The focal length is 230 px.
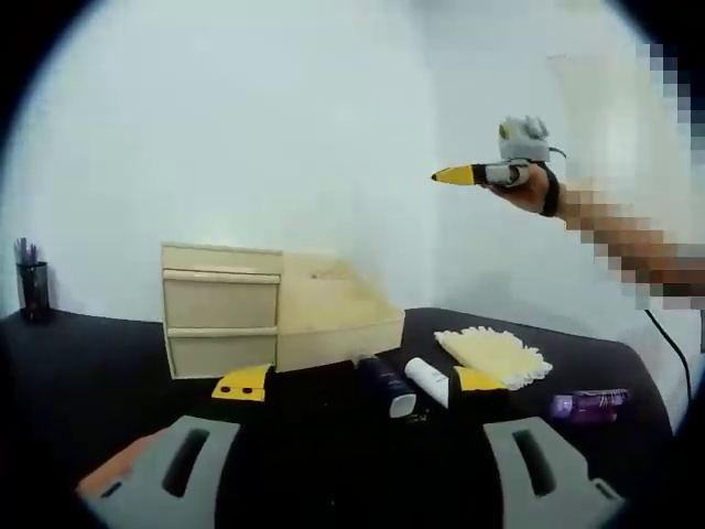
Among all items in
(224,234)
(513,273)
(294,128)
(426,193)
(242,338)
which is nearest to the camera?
(242,338)

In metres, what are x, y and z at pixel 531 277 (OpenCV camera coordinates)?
(0.489, 0.033, 0.518)

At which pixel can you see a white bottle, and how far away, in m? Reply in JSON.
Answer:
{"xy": [427, 380], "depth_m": 0.232}

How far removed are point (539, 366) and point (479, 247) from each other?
48.0 cm

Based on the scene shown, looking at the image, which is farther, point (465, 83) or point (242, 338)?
point (465, 83)

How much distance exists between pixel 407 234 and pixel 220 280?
563mm

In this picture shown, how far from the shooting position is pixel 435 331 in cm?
49.0

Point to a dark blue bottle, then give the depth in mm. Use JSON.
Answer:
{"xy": [387, 385], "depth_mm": 206}

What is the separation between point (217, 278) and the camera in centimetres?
20.1

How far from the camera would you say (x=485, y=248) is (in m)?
0.637

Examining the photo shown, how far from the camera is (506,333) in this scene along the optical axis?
36.5cm

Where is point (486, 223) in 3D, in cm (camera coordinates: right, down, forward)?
(40.0, -13.0, 63.3)

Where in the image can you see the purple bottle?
(589, 403)

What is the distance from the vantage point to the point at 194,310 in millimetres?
189

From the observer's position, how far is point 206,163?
340 mm

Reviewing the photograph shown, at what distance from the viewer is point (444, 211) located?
0.750m

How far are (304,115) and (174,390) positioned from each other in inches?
22.24

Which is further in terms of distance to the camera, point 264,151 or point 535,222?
point 535,222

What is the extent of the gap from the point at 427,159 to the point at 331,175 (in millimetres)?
404

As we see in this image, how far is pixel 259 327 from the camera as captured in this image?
0.235 meters

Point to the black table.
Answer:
[88,364]
